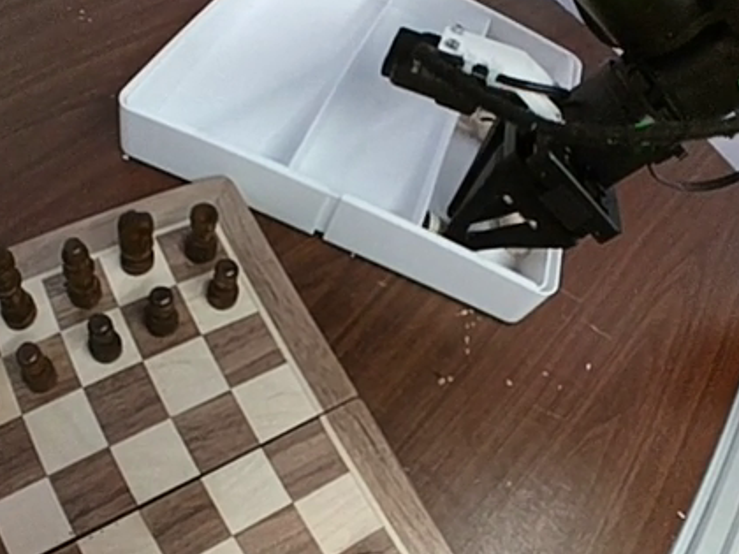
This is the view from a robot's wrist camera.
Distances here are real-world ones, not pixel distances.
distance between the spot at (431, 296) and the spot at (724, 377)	25.3 cm
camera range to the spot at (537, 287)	32.8 cm
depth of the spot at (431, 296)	35.2 cm
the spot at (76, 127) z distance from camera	33.5 cm
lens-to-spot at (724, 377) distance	40.2 cm
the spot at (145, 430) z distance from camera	24.0 cm
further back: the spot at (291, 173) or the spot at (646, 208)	The spot at (646, 208)
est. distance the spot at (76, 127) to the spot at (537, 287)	29.7 cm
